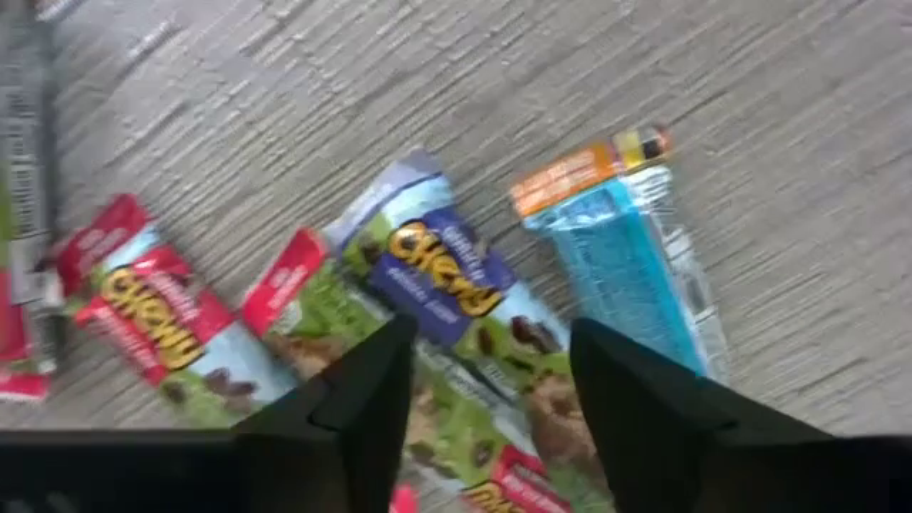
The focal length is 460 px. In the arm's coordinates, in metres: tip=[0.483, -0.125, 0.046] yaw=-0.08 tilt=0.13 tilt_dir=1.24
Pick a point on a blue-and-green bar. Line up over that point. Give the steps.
Blue-and-green bar: pixel (456, 278)
Going straight down, the gripper lands at: (494, 315)
Offset right in the picture ≈ -0.010 m
Offset up in the picture ≈ 0.010 m
Picture right, in the arm's axes = (cos(yaw), sin(yaw)) = (cos(-0.08), sin(-0.08)) = (0.997, -0.080)
Picture up, in the arm's axes = (-sin(yaw), cos(yaw)) = (0.080, 0.997)
Move = offset right · picture right + offset up · picture up = -0.010 · (0.997, -0.080) + 0.010 · (0.080, 0.997) = (-0.009, 0.011) m
Target = tip + move = (0.483, -0.125) + (-0.009, 0.011) = (0.474, -0.114) m
Distance to move = √((-0.009)² + 0.011²) = 0.014 m
Lined up before moving (within 0.02 m)? 0.014 < 0.02, so yes
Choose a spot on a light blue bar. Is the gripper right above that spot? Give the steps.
Light blue bar: pixel (626, 271)
Going straight down, the gripper lands at: (494, 315)
Offset right in the picture ≈ 0.036 m
Offset up in the picture ≈ 0.013 m
Picture right, in the arm's axes = (cos(yaw), sin(yaw)) = (cos(-0.08), sin(-0.08)) = (0.997, -0.080)
Picture up, in the arm's axes = (-sin(yaw), cos(yaw)) = (0.080, 0.997)
Move = offset right · picture right + offset up · picture up = 0.036 · (0.997, -0.080) + 0.013 · (0.080, 0.997) = (0.037, 0.010) m
Target = tip + move = (0.483, -0.125) + (0.037, 0.010) = (0.520, -0.115) m
Distance to move = √(0.037² + 0.010²) = 0.038 m
Lined up (within 0.02 m)? 0.038 ≥ 0.02, so no
